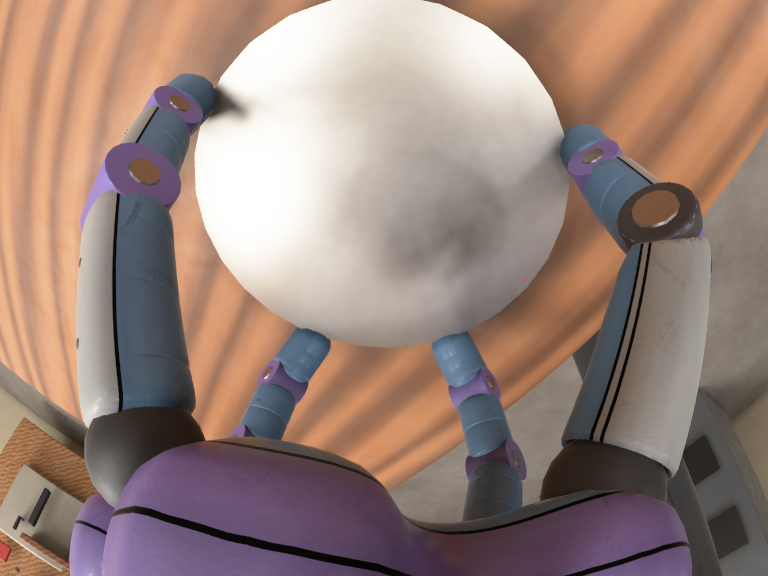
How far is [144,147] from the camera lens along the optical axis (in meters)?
0.07

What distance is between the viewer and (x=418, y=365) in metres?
0.24

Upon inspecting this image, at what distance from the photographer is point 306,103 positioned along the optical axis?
11.9 centimetres

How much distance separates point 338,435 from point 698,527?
0.65 metres

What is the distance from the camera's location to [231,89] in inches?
4.71

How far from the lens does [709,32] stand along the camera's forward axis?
0.338 ft

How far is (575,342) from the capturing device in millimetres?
220

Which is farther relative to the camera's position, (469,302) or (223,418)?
(223,418)

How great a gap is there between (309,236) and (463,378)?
98 mm

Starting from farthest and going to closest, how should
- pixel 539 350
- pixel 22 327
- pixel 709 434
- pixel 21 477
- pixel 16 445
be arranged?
pixel 16 445
pixel 21 477
pixel 709 434
pixel 22 327
pixel 539 350

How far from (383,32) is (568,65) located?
0.285 feet

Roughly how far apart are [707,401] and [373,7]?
7.099 ft

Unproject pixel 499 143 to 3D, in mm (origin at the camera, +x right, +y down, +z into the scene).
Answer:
(41, -52, 123)

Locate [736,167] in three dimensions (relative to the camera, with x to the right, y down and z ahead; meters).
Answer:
(0.207, -0.071, 0.140)

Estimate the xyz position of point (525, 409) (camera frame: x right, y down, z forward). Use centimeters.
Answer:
(61.1, 52.4, 147.1)

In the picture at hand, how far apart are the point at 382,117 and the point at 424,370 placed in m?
0.17

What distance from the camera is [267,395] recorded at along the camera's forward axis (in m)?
0.17

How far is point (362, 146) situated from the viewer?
0.13m

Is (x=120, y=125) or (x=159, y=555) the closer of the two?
(x=159, y=555)

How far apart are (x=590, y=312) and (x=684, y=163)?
0.350 ft

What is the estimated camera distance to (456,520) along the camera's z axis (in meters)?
2.27

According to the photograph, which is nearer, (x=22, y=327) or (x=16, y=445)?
(x=22, y=327)

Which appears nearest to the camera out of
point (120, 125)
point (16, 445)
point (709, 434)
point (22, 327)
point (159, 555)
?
point (159, 555)
